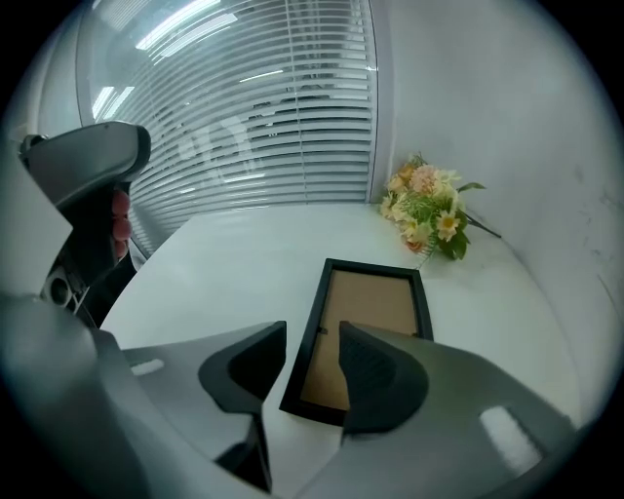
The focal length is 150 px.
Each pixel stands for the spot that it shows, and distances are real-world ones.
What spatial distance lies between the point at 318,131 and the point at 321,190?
13.6 cm

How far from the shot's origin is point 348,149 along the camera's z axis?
0.925 ft

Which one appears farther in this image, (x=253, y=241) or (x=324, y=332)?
(x=253, y=241)

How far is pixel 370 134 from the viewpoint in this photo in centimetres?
25.5

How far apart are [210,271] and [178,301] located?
0.200ft

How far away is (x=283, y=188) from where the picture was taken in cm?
34.5

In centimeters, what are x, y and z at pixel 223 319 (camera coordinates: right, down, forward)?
(-9.2, 7.5, 13.3)

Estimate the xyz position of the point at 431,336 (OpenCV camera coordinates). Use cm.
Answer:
(11.9, 8.8, 10.9)

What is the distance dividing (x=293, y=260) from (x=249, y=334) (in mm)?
125

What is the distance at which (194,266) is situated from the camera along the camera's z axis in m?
0.203

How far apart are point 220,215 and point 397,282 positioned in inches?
15.77

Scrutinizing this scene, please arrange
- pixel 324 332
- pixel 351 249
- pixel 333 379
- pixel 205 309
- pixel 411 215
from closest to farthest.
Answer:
1. pixel 333 379
2. pixel 324 332
3. pixel 205 309
4. pixel 411 215
5. pixel 351 249

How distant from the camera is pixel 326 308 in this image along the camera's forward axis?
5.42 inches

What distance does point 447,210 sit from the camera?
0.150 metres

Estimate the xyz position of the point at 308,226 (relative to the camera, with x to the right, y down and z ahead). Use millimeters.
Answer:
(-5, -39, 263)

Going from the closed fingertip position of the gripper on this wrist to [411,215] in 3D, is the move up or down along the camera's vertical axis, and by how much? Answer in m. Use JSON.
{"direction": "up", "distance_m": 0.094}

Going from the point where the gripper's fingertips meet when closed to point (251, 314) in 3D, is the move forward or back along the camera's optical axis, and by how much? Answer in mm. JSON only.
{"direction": "forward", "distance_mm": 31}

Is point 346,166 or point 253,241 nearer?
point 253,241

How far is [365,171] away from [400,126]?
0.123 m

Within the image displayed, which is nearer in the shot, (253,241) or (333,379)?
(333,379)

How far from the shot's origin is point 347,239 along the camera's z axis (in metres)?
0.225

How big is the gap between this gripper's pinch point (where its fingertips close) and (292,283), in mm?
63

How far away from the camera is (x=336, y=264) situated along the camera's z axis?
0.175m

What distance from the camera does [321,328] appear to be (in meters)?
0.126

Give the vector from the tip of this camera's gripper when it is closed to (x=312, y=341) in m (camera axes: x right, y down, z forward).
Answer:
(0.008, 0.024, 0.003)

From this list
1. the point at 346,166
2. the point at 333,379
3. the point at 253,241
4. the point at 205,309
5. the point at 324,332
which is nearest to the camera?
the point at 333,379

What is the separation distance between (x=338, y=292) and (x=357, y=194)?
277mm
